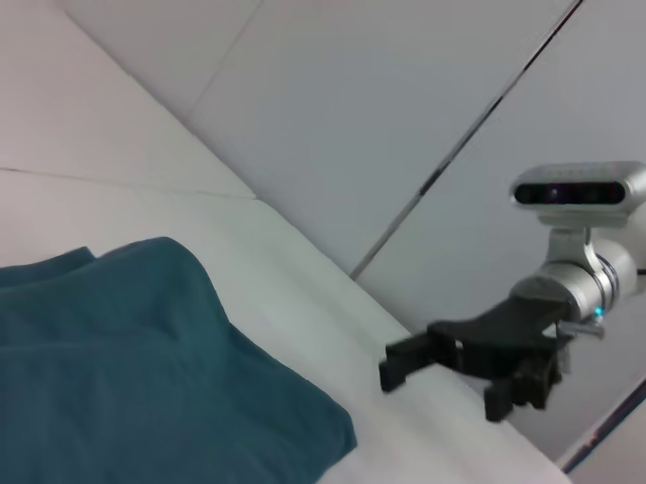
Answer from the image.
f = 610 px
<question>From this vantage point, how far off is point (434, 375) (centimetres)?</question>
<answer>78.7</answer>
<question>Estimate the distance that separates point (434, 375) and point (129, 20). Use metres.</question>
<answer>0.749</answer>
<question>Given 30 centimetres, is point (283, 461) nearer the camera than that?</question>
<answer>no</answer>
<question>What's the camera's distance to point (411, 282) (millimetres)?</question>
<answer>887</answer>
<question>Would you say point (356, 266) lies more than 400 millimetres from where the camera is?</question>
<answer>yes</answer>
